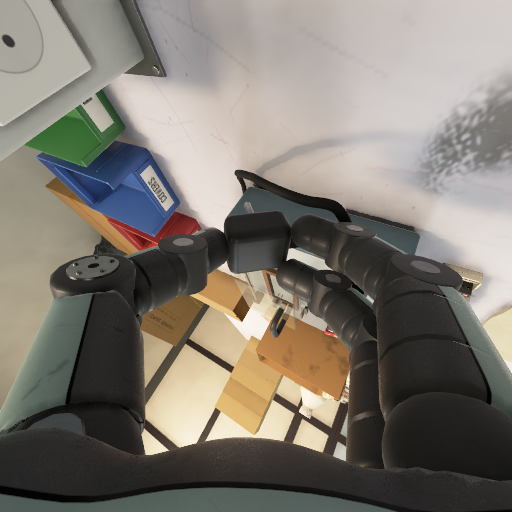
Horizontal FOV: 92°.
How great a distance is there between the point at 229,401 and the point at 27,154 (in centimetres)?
241.2

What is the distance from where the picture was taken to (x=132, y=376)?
0.203ft

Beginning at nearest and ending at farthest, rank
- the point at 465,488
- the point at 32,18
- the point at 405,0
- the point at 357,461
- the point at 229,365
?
the point at 465,488 < the point at 357,461 < the point at 405,0 < the point at 32,18 < the point at 229,365

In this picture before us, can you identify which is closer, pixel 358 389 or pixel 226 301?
pixel 358 389

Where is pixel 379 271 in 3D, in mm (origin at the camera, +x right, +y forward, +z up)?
(49, 97, -6)

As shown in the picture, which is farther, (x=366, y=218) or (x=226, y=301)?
(x=226, y=301)

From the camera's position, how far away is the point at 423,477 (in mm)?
34

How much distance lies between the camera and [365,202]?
25.2cm

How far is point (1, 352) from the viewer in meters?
2.281

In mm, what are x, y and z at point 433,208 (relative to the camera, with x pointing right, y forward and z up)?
(159, 219, 42)

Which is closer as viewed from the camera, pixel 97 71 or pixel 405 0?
pixel 405 0

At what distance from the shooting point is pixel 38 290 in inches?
93.28

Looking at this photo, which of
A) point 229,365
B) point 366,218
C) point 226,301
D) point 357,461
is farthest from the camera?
point 229,365

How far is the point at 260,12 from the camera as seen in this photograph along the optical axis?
0.166 meters

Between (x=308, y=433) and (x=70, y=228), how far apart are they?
10.918ft

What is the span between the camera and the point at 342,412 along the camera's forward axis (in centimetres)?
278.2

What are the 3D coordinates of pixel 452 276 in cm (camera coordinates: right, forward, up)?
(6.8, 8.5, -0.7)

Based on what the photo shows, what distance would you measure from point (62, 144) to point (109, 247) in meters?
2.342

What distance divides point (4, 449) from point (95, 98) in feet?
1.298

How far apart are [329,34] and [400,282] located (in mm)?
169

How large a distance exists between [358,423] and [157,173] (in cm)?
42.5

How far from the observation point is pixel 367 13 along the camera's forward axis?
0.463 feet

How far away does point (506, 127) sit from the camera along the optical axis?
150 millimetres
